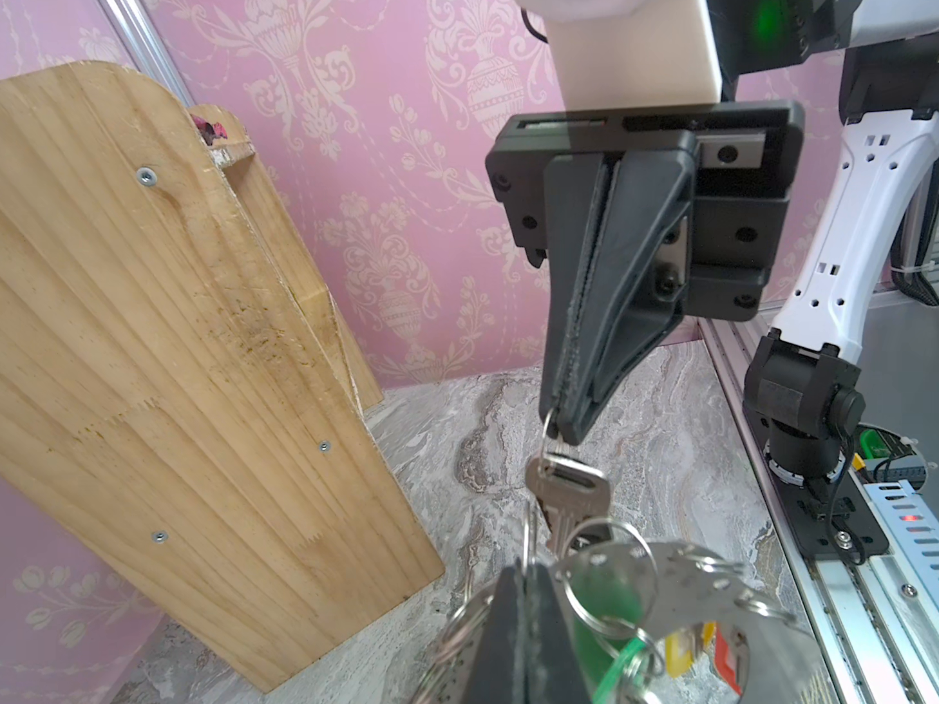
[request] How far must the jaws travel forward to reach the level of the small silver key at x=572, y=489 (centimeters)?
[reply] About 2.9 cm.
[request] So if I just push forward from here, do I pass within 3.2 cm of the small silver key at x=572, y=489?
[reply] Yep.
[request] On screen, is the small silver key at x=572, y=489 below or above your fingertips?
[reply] Above.
